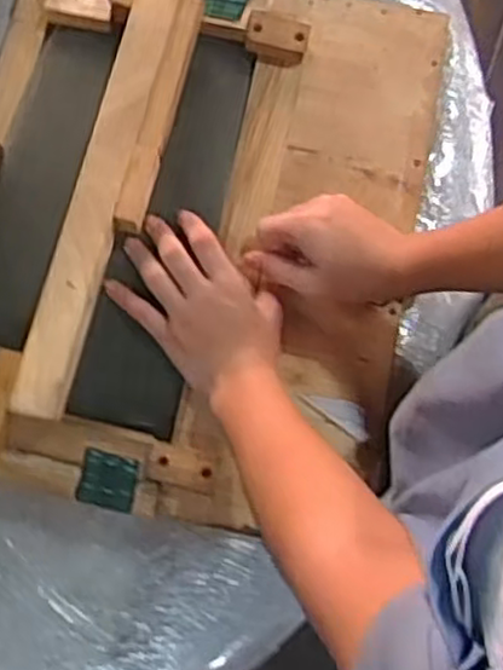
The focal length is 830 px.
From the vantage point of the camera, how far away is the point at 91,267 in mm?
672

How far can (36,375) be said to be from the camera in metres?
0.65

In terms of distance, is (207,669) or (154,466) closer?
(154,466)

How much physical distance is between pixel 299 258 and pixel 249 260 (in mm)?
44

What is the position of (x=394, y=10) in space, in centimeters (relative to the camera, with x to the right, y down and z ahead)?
(14.5, -32.8, 81.8)

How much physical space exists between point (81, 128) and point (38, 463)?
0.29 meters

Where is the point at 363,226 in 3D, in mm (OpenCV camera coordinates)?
(92, -89, 680)

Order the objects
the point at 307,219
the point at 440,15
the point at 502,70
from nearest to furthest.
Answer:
the point at 307,219 < the point at 440,15 < the point at 502,70

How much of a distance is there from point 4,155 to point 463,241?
1.288 feet

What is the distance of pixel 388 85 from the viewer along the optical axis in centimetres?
81.4

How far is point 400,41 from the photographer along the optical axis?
81.7 centimetres

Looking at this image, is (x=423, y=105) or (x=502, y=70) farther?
(x=502, y=70)

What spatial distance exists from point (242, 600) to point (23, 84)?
513mm

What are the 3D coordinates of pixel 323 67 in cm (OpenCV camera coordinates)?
(7.2, -26.8, 81.1)

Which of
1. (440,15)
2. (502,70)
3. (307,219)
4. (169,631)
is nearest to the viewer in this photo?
(307,219)

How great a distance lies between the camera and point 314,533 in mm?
478

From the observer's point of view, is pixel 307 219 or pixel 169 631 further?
pixel 169 631

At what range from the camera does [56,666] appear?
0.74 metres

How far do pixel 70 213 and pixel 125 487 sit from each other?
23.3 cm

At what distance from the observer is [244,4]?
0.77m

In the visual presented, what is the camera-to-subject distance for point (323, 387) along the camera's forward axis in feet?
2.52

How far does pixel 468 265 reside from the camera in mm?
624

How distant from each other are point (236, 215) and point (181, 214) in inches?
2.09
